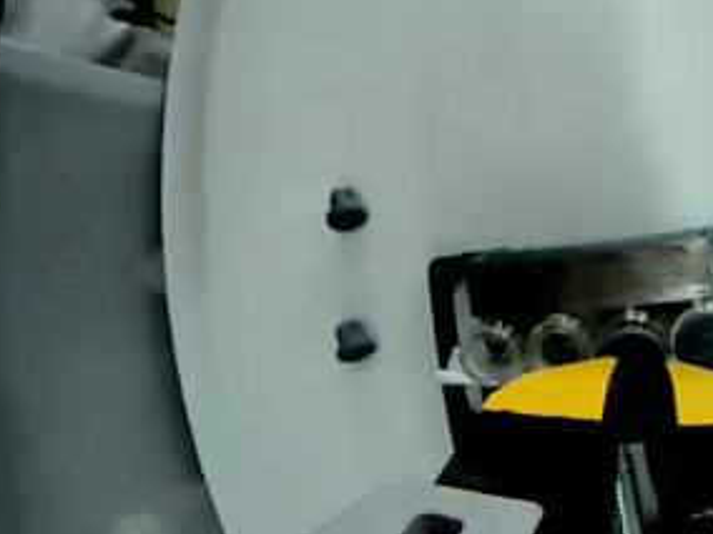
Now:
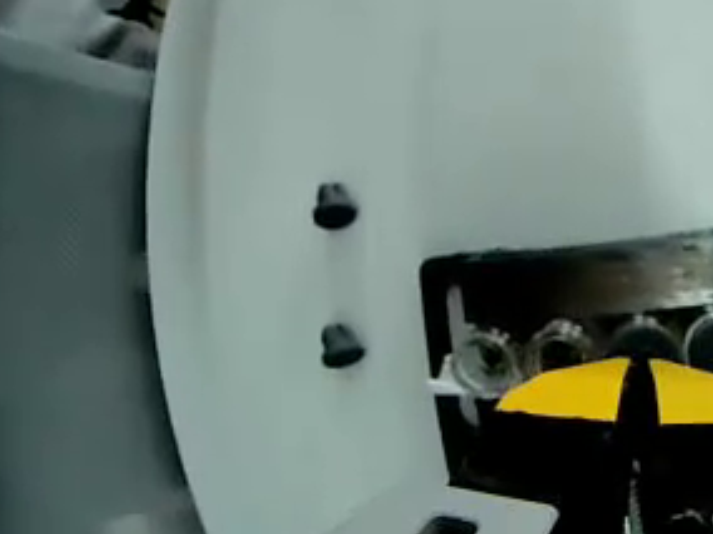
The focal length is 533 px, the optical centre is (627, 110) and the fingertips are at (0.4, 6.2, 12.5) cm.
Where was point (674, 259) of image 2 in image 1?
[663, 258]
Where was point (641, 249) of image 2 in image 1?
[632, 249]
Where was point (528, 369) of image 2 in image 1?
[530, 360]
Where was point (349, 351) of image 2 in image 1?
[362, 346]
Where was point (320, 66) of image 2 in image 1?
[327, 77]
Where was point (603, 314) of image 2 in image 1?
[599, 308]
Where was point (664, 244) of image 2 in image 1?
[654, 244]
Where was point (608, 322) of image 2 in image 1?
[603, 315]
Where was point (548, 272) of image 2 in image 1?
[548, 270]
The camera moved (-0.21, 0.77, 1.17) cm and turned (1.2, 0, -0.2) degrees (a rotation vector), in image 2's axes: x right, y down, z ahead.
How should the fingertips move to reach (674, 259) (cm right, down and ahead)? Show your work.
Same point in image 1: (663, 258)
Lens distortion: small
With the camera's turn undone = (663, 258) rotated by (-1.2, 0, 0.2) degrees = (663, 270)
Parallax in x = 663 - 674 = -11 px
Pixels from centre = 663 - 627 = 36 px
Depth = (focal length * move right - pixels from centre * move ahead) / parallax = (533 * (-0.21) - 36 * 1.17) / (-11) = (-111.93 - 42.12) / (-11) = -154.05 / (-11) = 14.0 cm
Right of the camera = (x - centre x) * depth / focal length = (674 - 627) * 14.0 / 533 = 1.2 cm
Down from the camera = (y - centre y) * depth / focal length = (259 - 110) * 14.0 / 533 = 3.9 cm
From the fingertips = (right, down, depth) - fingertips = (1.2, 3.9, 14.0) - (0.4, 6.2, 12.5) = (0.8, -2.3, 1.5) cm
Between the fingers? no
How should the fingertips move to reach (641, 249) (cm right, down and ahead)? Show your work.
Same point in image 1: (632, 249)
Lens distortion: too large to triangulate
Depth ~ 15.2 cm
Right of the camera = (x - centre x) * depth / focal length = (641 - 627) * 15.2 / 533 = 0.4 cm
Down from the camera = (y - centre y) * depth / focal length = (249 - 110) * 15.2 / 533 = 4.0 cm
From the fingertips = (right, down, depth) - fingertips = (0.4, 4.0, 15.2) - (0.4, 6.2, 12.5) = (0.0, -2.2, 2.7) cm
Between the fingers? no
